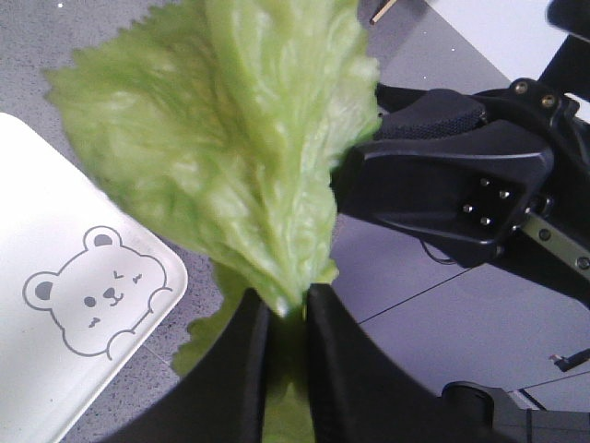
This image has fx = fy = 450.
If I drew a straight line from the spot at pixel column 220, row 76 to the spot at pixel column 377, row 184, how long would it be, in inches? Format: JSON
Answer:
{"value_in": 2.3}
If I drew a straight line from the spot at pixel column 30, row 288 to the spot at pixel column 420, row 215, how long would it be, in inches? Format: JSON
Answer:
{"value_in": 14.0}
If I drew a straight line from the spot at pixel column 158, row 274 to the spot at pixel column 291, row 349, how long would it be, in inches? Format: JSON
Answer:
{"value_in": 14.6}
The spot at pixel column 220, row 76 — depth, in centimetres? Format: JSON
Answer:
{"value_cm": 11.1}
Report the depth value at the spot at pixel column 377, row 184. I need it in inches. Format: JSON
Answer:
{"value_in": 5.5}
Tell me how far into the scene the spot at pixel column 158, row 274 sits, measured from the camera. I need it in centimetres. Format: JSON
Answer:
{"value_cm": 45.3}
